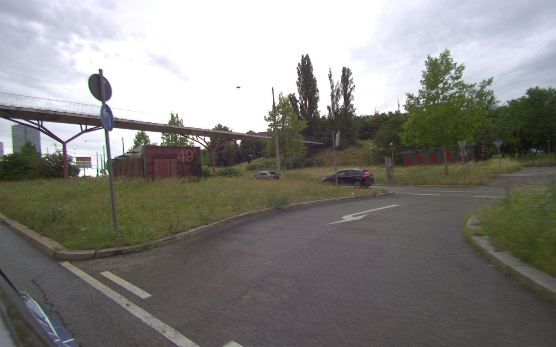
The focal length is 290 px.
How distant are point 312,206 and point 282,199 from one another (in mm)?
1496

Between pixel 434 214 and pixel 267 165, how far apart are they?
59706 millimetres

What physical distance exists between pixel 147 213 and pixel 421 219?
8283 millimetres

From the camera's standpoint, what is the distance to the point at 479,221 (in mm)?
6794

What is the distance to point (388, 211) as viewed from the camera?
9.86 meters

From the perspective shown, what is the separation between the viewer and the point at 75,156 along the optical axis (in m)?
48.0

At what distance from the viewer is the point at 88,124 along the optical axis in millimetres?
34650

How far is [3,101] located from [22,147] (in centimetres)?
5852

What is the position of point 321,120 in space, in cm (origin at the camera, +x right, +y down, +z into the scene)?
(1155, -1243, 7063)

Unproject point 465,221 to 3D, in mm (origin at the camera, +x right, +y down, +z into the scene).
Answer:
(5086, 1270, 7647)

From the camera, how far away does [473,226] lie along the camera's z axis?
571 centimetres

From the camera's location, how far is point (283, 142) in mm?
37944

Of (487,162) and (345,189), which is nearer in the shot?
(345,189)

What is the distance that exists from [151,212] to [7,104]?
29.7 meters

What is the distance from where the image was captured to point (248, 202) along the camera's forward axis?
11.9 meters

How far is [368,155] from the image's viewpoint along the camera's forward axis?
57.9m

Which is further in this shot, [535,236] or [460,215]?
[460,215]

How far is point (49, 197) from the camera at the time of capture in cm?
1401

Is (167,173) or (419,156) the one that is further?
(419,156)

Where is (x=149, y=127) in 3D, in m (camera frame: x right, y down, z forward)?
(-16.37, -5.79, 38.06)

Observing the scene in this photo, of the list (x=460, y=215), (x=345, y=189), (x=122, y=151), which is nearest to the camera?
(x=460, y=215)

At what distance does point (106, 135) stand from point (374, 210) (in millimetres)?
8382

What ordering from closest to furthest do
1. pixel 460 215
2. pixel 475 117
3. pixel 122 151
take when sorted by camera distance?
pixel 460 215, pixel 475 117, pixel 122 151
